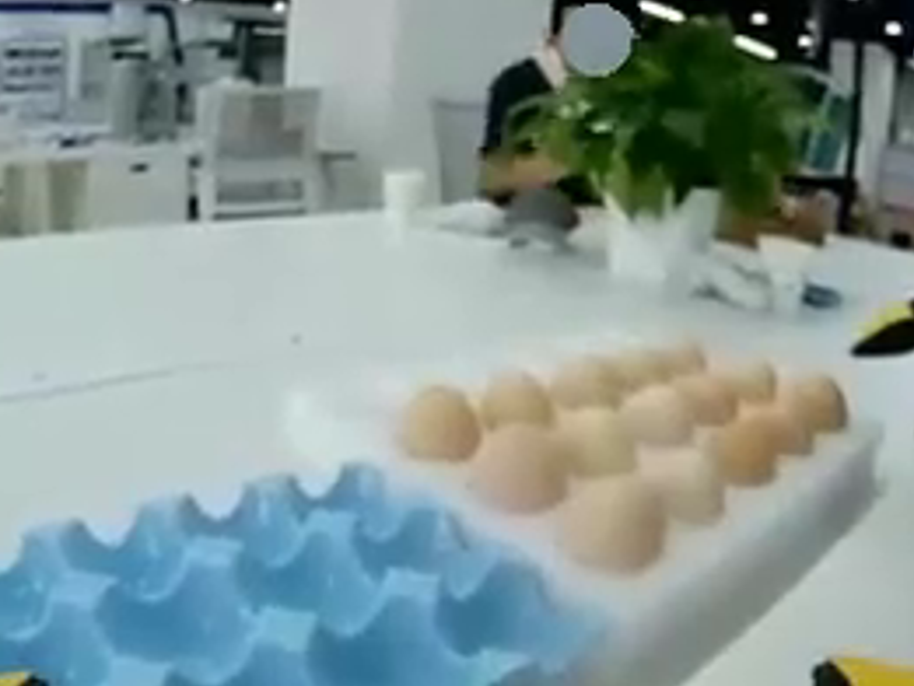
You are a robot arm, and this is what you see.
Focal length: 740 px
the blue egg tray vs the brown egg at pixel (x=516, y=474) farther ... brown egg
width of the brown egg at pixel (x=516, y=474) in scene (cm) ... 4
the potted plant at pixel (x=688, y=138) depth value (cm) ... 75
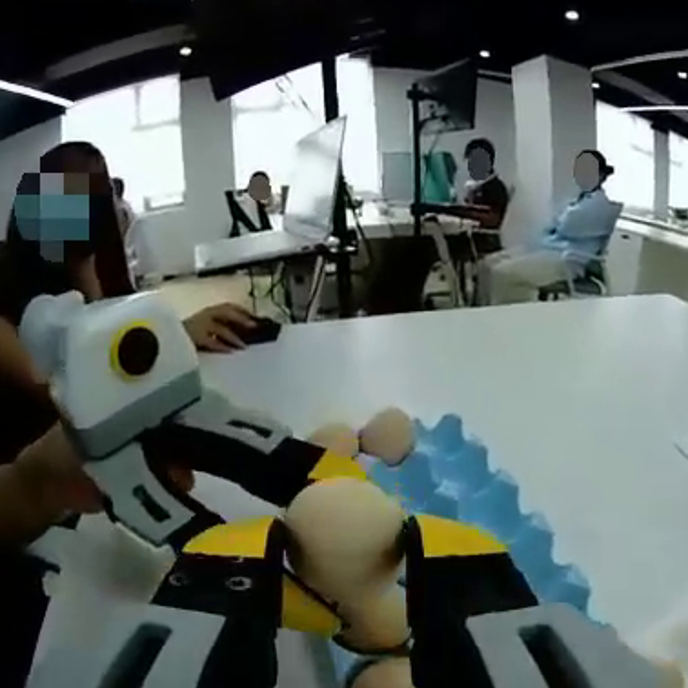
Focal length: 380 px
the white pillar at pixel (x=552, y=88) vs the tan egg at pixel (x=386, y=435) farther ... white pillar
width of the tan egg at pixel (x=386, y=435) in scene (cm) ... 4
